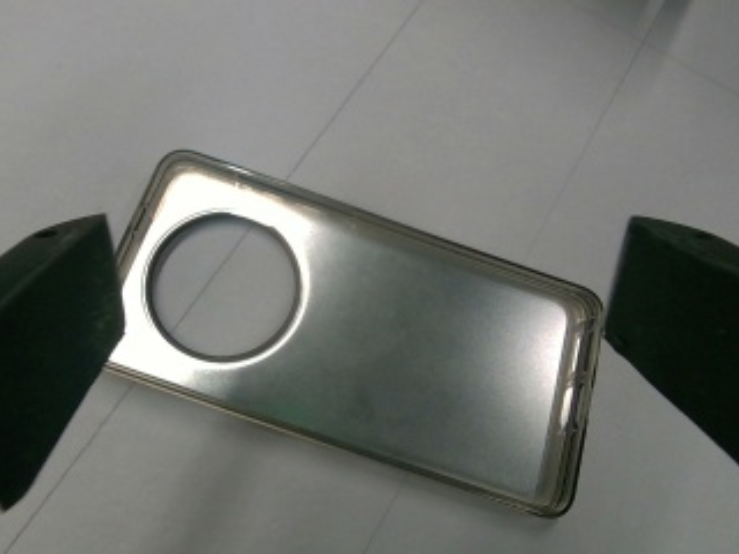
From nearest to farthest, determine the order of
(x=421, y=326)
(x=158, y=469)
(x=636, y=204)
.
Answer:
(x=158, y=469) → (x=421, y=326) → (x=636, y=204)

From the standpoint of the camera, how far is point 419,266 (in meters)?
0.187

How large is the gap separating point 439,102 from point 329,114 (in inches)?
1.81

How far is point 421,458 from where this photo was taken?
0.168 m

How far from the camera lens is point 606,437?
17.9 centimetres

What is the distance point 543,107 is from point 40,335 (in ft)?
0.672

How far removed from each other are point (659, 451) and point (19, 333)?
196mm

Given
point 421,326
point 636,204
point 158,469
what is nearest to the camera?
point 158,469

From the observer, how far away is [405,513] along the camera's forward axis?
16.3 centimetres

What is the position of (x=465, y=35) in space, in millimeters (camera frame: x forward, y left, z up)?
(219, -41, 104)

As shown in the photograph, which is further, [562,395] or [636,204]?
[636,204]

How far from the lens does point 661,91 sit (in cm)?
22.5

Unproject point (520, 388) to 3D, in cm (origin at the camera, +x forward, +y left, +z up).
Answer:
(18.0, -5.3, -3.9)

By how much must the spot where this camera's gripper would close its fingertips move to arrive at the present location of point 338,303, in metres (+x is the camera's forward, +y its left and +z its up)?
(0.071, 0.008, -0.014)

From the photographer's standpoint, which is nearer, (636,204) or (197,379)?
(197,379)

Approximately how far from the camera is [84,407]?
15.7cm

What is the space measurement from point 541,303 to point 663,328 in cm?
10.7

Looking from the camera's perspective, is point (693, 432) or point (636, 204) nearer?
point (693, 432)

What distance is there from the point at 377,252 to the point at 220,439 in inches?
3.34

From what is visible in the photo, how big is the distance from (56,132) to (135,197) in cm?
4.1

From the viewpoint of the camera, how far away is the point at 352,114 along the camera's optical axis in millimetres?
200

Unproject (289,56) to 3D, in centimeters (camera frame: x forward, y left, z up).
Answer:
(20.5, 3.3, 9.1)

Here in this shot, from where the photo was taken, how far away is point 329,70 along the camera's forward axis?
205 mm

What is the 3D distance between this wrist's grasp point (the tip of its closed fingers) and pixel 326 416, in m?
0.079

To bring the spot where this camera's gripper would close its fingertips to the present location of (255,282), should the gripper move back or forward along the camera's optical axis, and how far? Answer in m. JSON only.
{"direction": "forward", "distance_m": 0.069}

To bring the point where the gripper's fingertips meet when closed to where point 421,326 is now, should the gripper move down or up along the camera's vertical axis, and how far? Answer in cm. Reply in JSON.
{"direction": "down", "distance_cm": 2.2}

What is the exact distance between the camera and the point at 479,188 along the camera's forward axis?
199 millimetres
